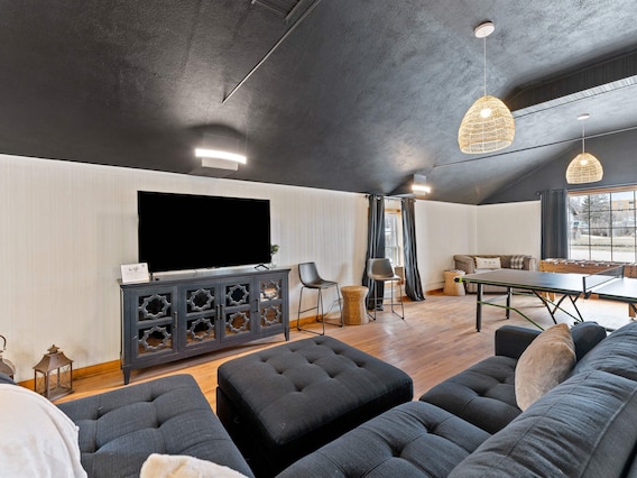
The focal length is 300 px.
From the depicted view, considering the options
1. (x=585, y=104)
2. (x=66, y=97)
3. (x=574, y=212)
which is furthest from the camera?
(x=574, y=212)

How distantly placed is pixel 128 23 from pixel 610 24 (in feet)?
12.2

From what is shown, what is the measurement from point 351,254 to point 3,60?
4253 millimetres

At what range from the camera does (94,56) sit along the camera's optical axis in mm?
2003

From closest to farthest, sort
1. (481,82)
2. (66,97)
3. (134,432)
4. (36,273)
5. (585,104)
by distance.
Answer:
(134,432)
(66,97)
(36,273)
(481,82)
(585,104)

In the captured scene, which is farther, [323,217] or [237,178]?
[323,217]

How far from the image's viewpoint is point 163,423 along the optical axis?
1363 mm

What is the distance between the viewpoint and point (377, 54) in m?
2.57

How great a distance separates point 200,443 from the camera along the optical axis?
1199 mm

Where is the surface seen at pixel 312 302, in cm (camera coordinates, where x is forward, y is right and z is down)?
(455, -9, 97)

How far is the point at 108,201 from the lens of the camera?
301 cm

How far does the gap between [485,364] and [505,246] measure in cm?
609

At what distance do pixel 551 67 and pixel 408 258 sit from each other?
3.49 m

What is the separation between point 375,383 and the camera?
1.68 meters

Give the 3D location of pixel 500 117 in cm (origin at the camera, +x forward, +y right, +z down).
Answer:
(205, 129, -86)

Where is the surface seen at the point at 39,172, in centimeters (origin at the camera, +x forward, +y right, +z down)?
(271, -248, -59)

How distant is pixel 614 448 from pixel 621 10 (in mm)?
3333

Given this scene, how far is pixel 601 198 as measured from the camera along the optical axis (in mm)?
5793

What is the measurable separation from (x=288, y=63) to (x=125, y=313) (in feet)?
8.54

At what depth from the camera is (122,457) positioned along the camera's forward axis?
1.14 meters

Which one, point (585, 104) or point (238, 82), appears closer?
point (238, 82)

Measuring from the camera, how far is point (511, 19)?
243 centimetres

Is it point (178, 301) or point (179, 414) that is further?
point (178, 301)
